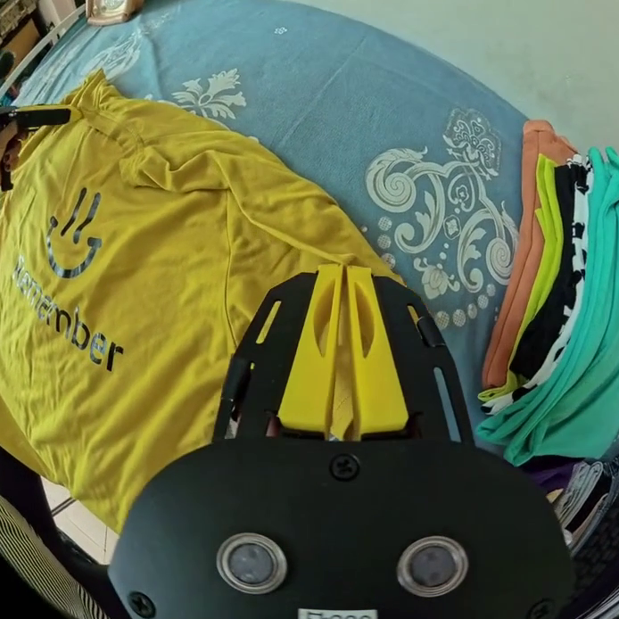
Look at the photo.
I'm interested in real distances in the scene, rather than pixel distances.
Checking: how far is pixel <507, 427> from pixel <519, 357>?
approximately 8.0 centimeters
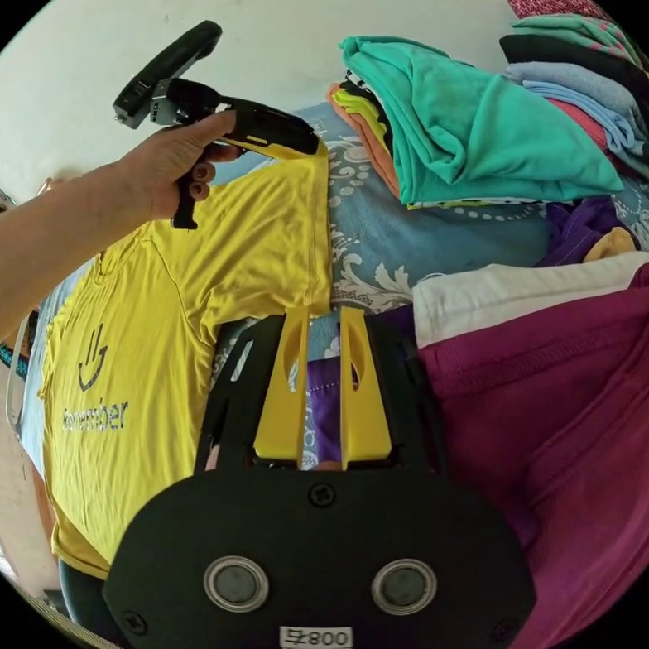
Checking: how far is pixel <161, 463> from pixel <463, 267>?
approximately 37.8 centimeters
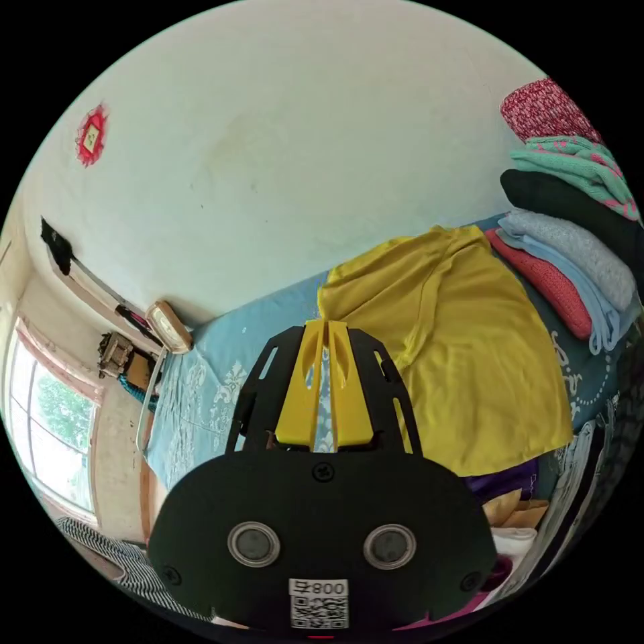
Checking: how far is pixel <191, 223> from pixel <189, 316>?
approximately 74.0 centimeters
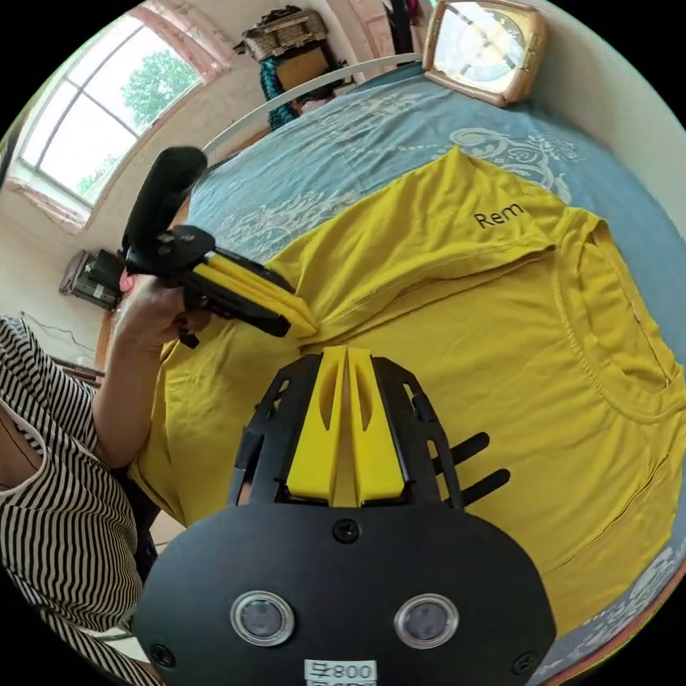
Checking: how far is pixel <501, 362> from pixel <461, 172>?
approximately 26.5 centimeters
